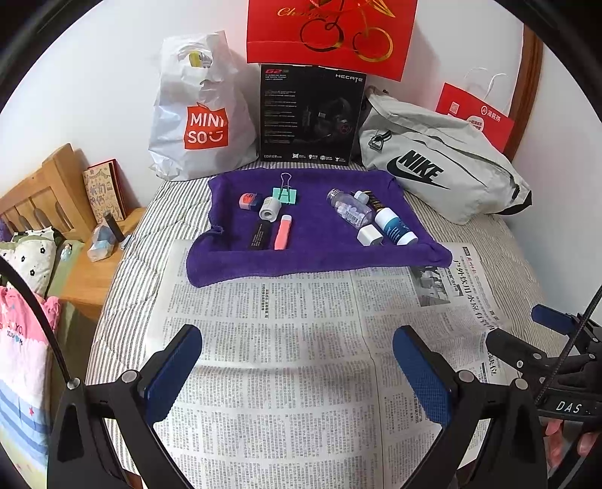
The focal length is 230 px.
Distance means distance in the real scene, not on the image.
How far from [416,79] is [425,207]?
349 millimetres

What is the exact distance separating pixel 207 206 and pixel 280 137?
0.223 meters

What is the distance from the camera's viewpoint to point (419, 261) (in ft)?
1.083

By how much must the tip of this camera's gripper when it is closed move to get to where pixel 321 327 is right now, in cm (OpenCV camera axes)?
(2.9, 4.5, 14.1)

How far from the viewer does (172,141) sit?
36.7 centimetres

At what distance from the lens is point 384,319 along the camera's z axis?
0.917ft

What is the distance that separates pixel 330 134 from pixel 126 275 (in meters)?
0.486

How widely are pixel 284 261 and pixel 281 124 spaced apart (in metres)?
0.321

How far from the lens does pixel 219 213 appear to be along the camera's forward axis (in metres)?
0.340

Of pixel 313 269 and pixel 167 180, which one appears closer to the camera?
pixel 313 269

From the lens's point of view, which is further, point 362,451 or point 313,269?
point 313,269

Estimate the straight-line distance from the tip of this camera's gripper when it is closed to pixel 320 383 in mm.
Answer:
134

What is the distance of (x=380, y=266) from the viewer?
1.087 ft

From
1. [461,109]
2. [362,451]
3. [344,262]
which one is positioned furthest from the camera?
[461,109]

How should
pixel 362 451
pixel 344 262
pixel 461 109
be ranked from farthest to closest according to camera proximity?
pixel 461 109 > pixel 344 262 > pixel 362 451

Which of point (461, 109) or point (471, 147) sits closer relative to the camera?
point (471, 147)

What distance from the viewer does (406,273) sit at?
0.329 m

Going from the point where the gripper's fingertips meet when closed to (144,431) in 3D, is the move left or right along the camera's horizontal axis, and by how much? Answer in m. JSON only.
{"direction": "left", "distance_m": 0.043}

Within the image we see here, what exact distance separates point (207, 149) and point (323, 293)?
13.48 inches

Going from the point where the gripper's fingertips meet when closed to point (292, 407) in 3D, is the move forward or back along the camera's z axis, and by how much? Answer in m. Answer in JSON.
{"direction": "forward", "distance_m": 0.073}

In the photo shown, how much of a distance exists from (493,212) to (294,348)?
0.532m

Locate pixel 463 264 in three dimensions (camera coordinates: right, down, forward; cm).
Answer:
(30.2, 0.5, 34.3)

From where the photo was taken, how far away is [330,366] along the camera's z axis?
0.772 feet

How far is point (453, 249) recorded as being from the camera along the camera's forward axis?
361 mm

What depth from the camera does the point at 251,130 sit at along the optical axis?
42.9 cm

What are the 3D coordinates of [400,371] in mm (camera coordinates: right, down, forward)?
(120, 129, 230)

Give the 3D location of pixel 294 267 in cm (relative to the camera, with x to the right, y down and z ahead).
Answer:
(-0.5, 0.8, 30.9)
